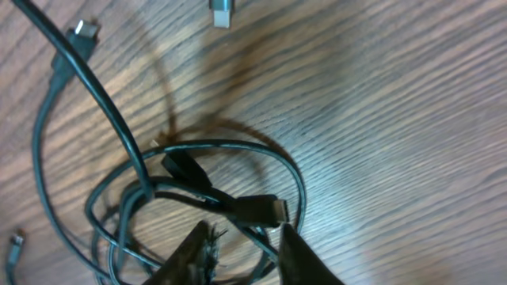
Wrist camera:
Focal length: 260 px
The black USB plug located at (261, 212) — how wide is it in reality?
0.5 inches

